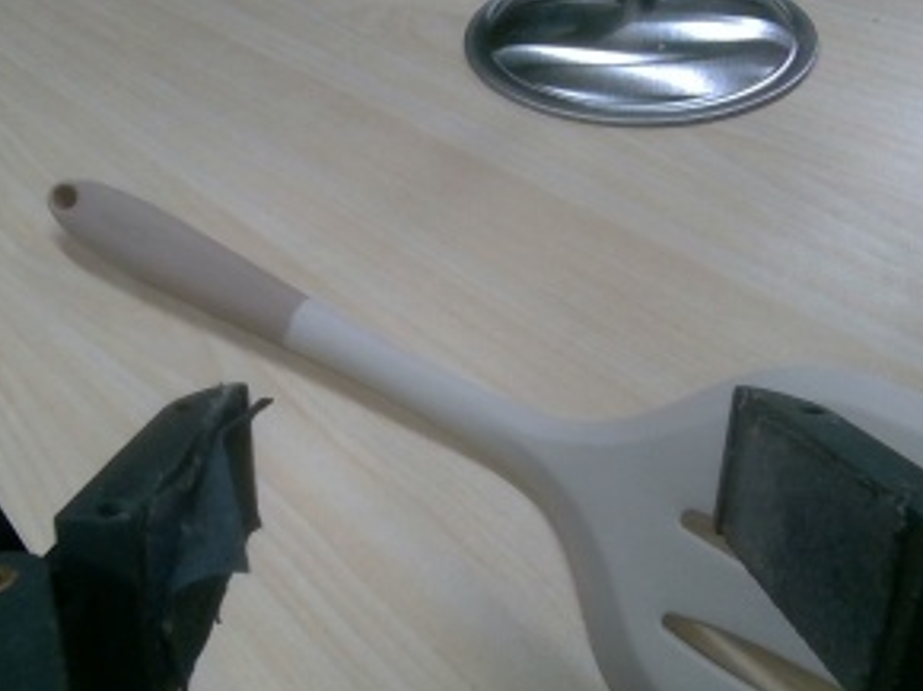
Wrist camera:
width of the beige utensil handle at <183, 259> (inches) = 0.8
front-most of the spatula at <619, 476>, the beige utensil handle at <183, 259> = spatula
